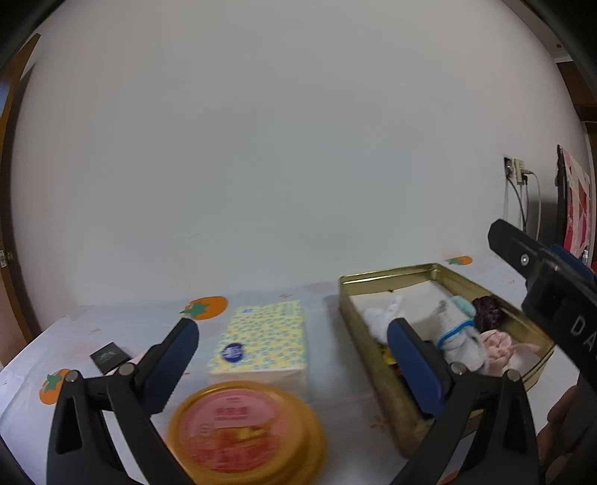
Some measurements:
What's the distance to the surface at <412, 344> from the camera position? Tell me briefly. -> Its depth is about 7.9cm.
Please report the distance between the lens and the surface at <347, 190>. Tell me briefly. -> Looks like 42.6cm.
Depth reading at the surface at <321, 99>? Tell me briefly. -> 36.8cm, roughly.
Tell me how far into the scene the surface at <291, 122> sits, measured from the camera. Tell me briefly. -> It's about 37.8cm away.
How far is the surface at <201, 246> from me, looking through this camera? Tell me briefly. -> It's 43.0cm away.
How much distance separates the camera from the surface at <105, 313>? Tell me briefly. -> The depth is 38.7cm.
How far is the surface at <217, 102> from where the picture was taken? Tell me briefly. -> Close to 35.1cm.
